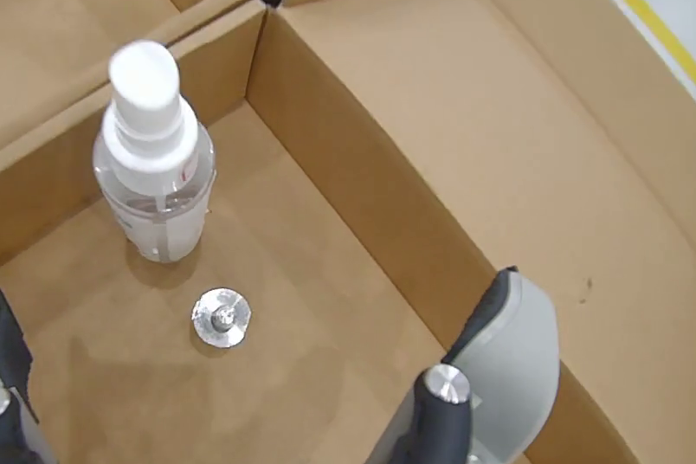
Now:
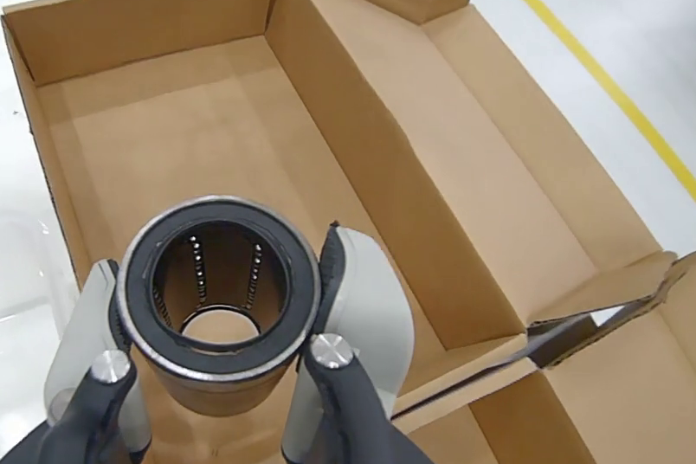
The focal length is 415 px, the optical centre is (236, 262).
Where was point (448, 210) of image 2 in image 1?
out of view
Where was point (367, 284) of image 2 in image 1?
moved
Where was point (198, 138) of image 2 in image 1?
out of view
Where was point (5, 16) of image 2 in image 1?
out of view
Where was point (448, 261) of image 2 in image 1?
out of view
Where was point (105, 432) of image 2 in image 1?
on the gripper
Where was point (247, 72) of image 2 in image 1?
out of view
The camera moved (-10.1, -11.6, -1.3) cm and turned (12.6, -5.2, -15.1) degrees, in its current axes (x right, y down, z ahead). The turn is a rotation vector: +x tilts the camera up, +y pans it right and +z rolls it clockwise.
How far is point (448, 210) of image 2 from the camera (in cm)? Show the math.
Same point in image 1: out of view, so can't triangulate
Depth by eye ≈ 24.2 cm
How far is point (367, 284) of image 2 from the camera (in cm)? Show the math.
Same point in image 1: it moved, so can't triangulate
Depth by eye ≈ 10.2 cm
